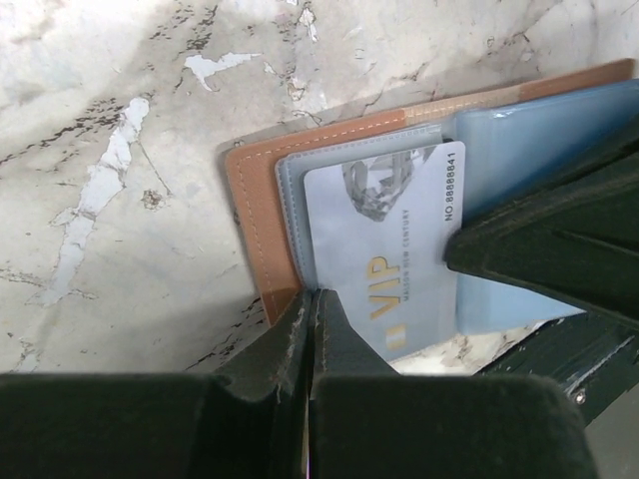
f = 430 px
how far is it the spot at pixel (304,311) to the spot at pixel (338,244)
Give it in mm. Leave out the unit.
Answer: 33
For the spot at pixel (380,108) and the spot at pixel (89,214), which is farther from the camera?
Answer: spot at pixel (380,108)
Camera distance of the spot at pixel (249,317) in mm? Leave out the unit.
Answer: 149
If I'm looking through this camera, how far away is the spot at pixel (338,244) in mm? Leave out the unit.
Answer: 143
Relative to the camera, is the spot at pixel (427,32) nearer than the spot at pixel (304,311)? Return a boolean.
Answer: false
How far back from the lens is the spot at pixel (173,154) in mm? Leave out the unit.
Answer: 121
